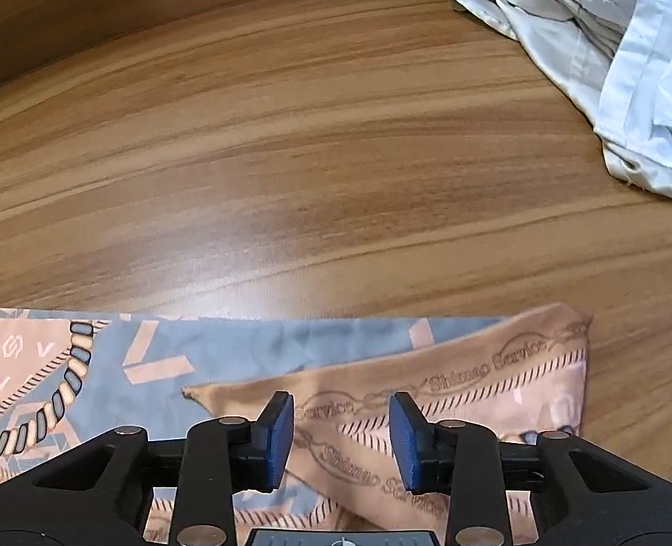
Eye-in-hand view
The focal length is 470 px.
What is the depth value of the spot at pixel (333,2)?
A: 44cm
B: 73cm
A
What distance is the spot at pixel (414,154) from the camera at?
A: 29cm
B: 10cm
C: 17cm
A
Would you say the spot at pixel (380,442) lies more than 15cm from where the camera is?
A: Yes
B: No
A
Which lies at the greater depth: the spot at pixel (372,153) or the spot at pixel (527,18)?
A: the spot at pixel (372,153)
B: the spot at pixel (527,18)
B
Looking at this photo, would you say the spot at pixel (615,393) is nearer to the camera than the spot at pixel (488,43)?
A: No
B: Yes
B
